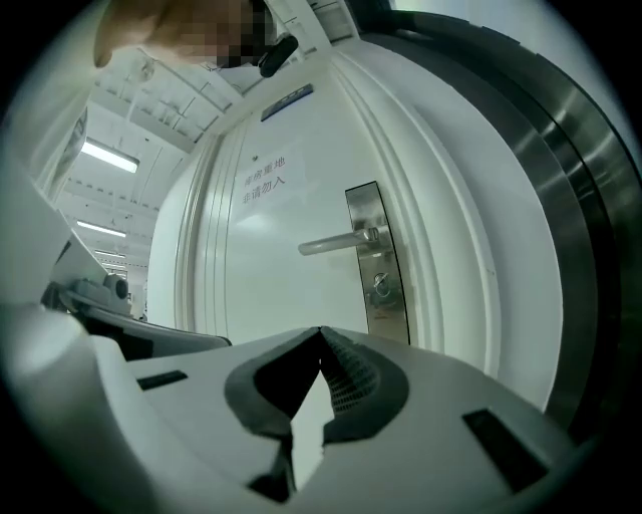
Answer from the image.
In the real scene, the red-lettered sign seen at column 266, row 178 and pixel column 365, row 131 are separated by 32.5 cm, point to point.
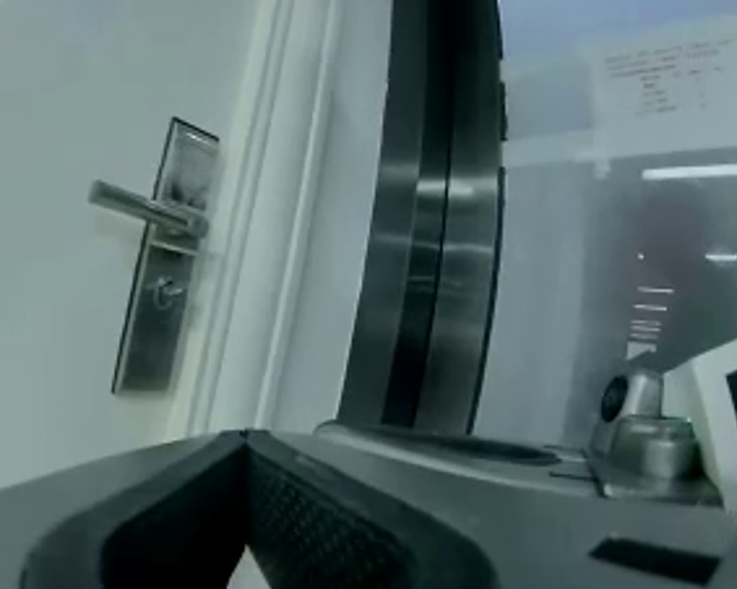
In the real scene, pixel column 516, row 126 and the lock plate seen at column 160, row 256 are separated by 66.5 cm, point to point.
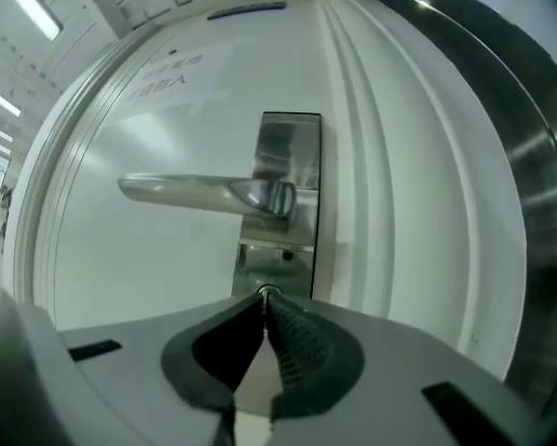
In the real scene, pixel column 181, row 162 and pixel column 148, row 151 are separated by 7.7 cm, point to point.
